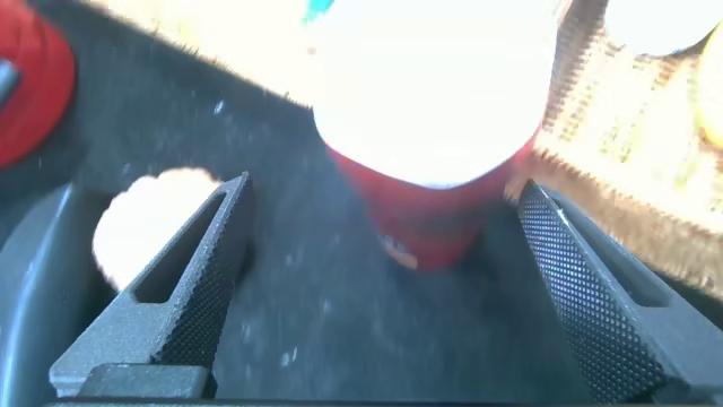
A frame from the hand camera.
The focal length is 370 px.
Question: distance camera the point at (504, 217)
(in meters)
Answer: 0.208 meters

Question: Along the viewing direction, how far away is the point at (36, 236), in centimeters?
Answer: 21.5 centimeters

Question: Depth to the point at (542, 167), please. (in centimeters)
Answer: 16.5 centimeters

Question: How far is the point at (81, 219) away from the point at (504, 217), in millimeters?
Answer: 254 millimeters

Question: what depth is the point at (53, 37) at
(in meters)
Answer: 0.282 meters

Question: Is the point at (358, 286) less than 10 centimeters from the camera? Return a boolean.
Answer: false

